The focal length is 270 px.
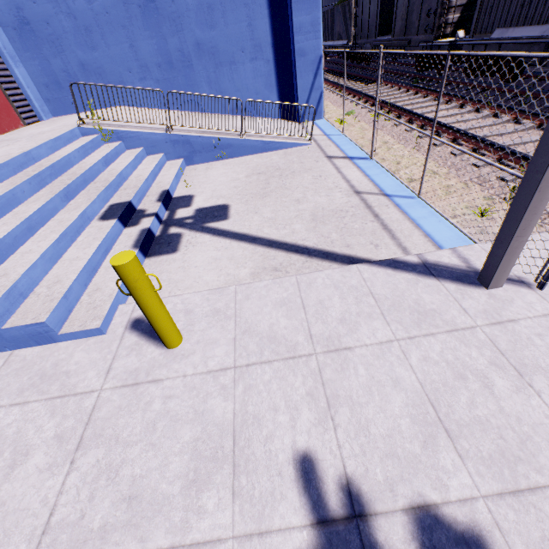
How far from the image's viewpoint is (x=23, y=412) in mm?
2693

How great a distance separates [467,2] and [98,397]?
727 inches

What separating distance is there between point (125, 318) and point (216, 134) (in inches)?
263

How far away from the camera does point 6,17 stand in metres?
8.45

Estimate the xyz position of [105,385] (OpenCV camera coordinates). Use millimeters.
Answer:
(-1726, 1132, 2797)

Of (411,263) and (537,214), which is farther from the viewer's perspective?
(411,263)

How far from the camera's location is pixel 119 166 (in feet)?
22.0

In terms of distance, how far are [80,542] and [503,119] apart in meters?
10.9

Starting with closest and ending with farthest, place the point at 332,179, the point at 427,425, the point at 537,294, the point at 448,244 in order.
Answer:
the point at 427,425
the point at 537,294
the point at 448,244
the point at 332,179

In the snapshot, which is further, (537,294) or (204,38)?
(204,38)

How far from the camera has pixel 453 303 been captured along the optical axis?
9.81 feet

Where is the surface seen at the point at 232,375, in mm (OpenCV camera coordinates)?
(-416, 988, 2691)

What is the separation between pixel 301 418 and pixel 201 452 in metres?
0.85

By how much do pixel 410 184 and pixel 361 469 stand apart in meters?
5.31

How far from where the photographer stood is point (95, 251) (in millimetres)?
4203

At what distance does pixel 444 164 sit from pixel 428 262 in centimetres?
385

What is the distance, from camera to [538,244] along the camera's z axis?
3.52 metres

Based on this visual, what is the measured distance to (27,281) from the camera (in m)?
3.52

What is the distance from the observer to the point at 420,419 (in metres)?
2.17

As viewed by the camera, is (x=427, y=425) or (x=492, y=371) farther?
(x=492, y=371)

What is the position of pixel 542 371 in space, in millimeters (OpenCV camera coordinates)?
(2272, 818, 2326)

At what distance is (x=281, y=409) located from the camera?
2375 mm

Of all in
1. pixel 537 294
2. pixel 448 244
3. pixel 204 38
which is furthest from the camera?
pixel 204 38
